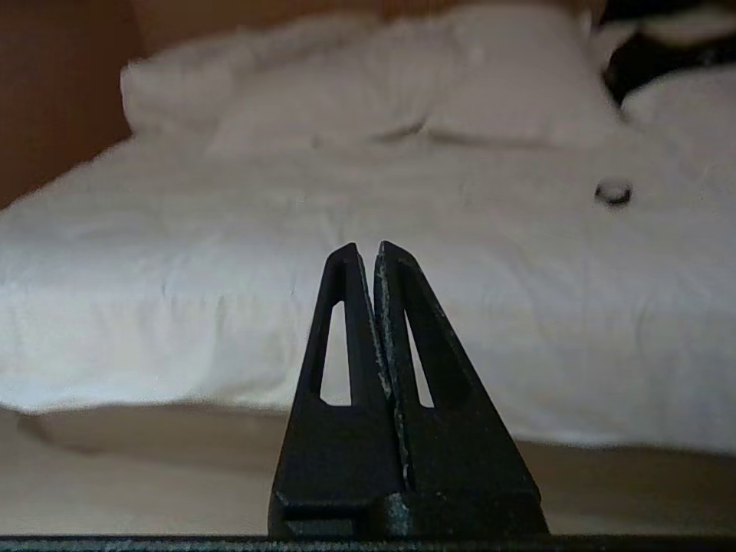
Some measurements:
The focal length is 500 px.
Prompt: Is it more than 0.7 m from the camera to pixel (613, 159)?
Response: Yes.

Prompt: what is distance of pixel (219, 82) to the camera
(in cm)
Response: It's about 156.6 cm away.

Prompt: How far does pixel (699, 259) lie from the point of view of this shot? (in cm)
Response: 68.3 cm, roughly.

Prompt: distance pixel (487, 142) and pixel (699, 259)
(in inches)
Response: That's roughly 24.0 in.

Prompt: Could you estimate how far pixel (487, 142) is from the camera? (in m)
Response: 1.192 m from the camera.

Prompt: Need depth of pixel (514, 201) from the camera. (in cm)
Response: Around 90.3 cm.

